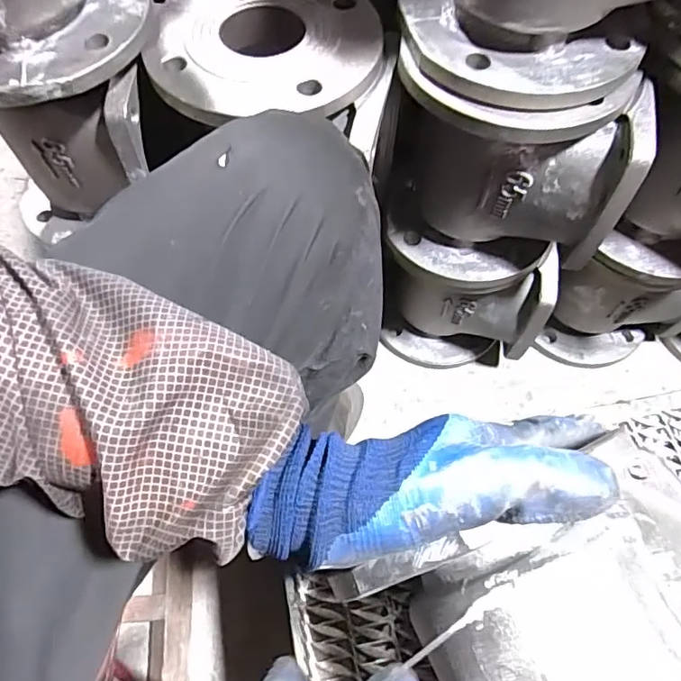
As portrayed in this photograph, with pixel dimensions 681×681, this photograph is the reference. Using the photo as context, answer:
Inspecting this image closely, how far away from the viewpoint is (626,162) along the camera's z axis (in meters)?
0.391

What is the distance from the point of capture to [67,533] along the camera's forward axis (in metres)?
0.273

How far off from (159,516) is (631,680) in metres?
0.213

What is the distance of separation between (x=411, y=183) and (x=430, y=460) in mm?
413

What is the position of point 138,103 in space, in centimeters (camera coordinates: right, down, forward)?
(-15.8, -18.6, 42.6)

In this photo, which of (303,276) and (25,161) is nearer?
(303,276)

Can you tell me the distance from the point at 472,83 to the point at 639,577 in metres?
0.306

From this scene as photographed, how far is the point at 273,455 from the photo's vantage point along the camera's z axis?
0.699ft

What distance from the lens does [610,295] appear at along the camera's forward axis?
0.615 meters

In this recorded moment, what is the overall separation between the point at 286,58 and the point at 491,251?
0.854ft

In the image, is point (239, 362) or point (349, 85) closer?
point (239, 362)

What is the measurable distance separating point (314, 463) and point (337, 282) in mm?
113

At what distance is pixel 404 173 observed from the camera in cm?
57.9

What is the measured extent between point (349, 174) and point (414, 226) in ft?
0.905

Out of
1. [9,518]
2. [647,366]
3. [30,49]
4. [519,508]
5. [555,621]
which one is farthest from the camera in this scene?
[647,366]

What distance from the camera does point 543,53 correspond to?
14.48 inches

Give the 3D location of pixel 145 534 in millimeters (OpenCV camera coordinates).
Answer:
(-81, 81, 226)

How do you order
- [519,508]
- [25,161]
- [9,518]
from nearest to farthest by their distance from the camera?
[519,508], [9,518], [25,161]

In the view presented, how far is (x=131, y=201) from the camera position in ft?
0.955

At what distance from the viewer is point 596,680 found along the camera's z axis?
0.762ft

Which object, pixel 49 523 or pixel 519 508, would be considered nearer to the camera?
pixel 519 508

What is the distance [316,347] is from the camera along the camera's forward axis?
1.057 ft

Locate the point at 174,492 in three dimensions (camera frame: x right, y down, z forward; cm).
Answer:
(-6.9, 6.3, 22.6)
